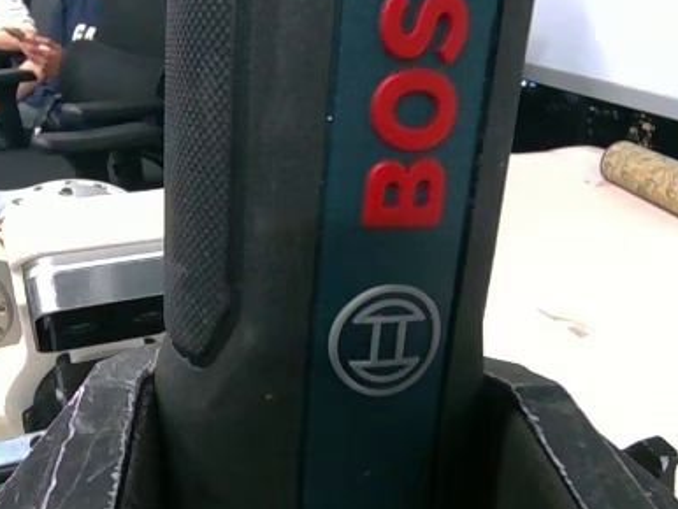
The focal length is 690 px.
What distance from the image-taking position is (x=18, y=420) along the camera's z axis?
207mm

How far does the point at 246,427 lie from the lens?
2.62 inches

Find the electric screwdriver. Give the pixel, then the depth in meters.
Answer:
(348,225), 0.062 meters

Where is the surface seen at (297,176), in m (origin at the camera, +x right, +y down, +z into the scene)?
(-0.004, -0.007, 0.061)

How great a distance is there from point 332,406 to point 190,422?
15 millimetres

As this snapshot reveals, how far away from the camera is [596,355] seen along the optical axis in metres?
0.427

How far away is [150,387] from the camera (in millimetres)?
74

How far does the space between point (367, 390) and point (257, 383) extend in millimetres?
11

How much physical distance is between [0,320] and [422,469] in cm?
22.0

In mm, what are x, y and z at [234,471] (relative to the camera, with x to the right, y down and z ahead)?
(-11, 22, 68)

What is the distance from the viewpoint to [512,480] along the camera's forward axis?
72 millimetres

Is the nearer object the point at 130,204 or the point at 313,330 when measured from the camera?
the point at 313,330

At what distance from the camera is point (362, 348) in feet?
0.214

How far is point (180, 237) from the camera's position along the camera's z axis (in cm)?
6.6

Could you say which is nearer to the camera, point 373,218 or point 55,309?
point 373,218

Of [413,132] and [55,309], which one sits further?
[55,309]

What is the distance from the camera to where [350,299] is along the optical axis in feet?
0.208

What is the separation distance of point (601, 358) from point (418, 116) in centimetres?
39.6
